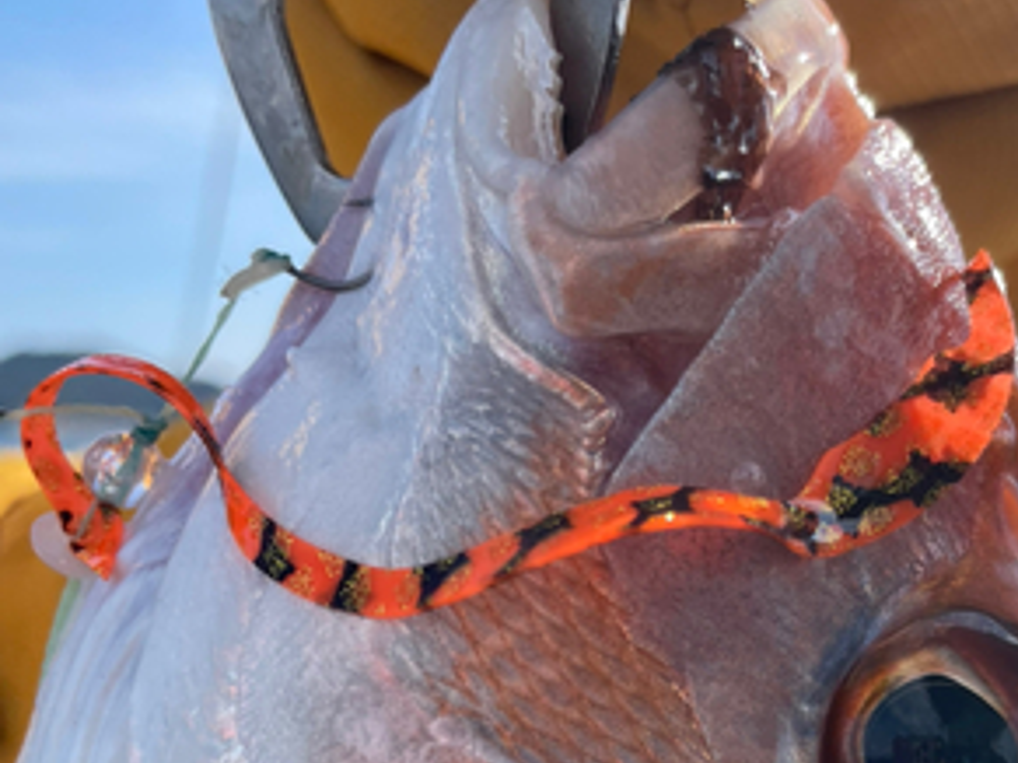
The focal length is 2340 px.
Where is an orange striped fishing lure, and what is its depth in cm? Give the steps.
Pixel: (806, 519)
Edges: (71, 533), (988, 442)
Size in pixels = sqrt((988 - 71)**2 + (533 - 442)**2) = 922 px
Physical size ~ 9.5 cm
Depth = focal length * physical size / size in pixels = 2340 * 9.5 / 922 = 24.1 cm
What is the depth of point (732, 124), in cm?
24.0
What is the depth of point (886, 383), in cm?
24.4
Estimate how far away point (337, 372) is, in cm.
26.3
